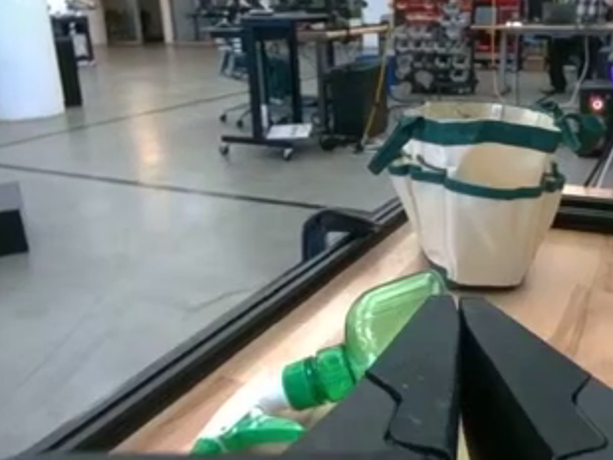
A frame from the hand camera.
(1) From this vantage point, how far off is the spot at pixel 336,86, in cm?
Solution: 461.4 cm
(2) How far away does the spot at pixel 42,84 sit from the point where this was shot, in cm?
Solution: 609.5 cm
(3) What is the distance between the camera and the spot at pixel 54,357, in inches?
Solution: 90.8 in
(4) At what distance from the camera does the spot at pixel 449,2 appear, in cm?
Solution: 562.1 cm
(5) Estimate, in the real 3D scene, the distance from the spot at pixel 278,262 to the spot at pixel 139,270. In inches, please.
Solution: 23.6 in
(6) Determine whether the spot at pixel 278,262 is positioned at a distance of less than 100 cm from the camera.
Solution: No
